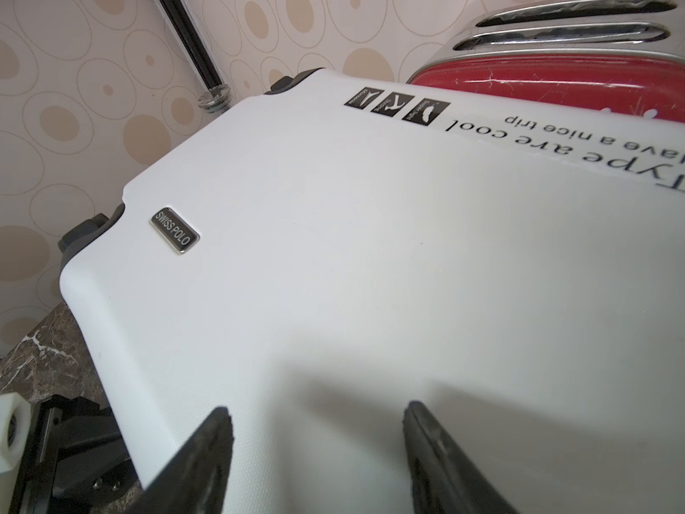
(1) closer to camera: point (506,394) or point (578,228)?
Solution: point (506,394)
(2) Give the depth of point (461,465) relative to the camera.
Solution: about 71mm
(3) Estimate how far point (510,88) lies from point (461,465) in the physical scene.
Solution: about 280mm
(4) How far does the camera sit from point (28,131)?
Solution: about 472mm
(5) I'm wondering how far point (243,410) is from point (28,131).
Solution: about 696mm
(6) Which is closest to the camera between point (117,349) and point (243,410)?
Solution: point (243,410)
